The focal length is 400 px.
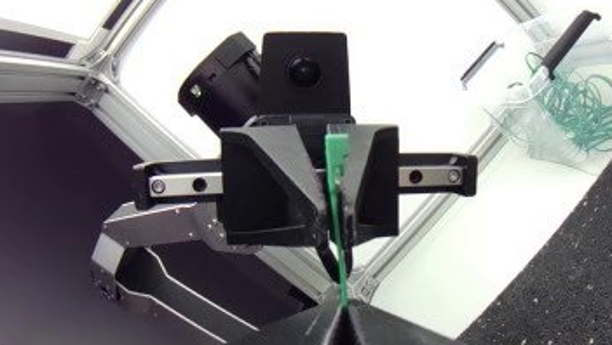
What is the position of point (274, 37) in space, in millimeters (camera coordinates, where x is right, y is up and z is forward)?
(-17, 68, 193)

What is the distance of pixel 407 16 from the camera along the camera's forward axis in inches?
29.84

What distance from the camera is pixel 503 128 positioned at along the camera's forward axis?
60.4 centimetres

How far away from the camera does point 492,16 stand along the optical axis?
0.745 m

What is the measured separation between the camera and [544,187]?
0.519 m

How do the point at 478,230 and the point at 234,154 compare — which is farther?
the point at 478,230

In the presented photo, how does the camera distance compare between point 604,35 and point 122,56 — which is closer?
point 604,35

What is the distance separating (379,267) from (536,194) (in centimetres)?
37.9

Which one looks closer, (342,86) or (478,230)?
(342,86)

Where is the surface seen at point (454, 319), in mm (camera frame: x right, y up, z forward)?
(203, -203, 494)

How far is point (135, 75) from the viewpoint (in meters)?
0.799

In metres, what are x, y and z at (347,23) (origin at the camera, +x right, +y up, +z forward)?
(0.079, 0.305, 0.767)

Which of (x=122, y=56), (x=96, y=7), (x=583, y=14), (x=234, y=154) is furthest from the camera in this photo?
(x=122, y=56)

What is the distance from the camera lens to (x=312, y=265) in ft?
2.635

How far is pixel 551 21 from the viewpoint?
0.481 metres

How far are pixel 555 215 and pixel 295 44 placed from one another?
0.444 m

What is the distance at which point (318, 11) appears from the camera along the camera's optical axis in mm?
765

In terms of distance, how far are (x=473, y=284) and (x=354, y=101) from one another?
433mm

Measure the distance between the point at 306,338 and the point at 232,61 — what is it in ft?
0.680

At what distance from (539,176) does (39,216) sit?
1934mm

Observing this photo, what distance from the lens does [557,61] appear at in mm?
364

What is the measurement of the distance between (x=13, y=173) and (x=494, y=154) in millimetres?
2033

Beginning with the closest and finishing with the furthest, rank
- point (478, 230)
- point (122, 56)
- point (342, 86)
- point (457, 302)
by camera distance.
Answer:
point (342, 86) → point (457, 302) → point (478, 230) → point (122, 56)
